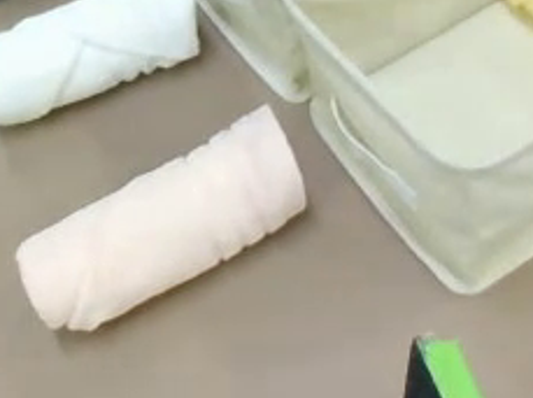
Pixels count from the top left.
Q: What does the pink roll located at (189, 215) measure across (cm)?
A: around 8.1 cm
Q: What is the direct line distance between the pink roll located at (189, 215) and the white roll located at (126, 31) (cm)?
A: around 20.7 cm
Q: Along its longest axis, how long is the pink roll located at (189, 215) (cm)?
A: around 20.8 cm
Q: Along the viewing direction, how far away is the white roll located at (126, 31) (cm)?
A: around 73.1 cm
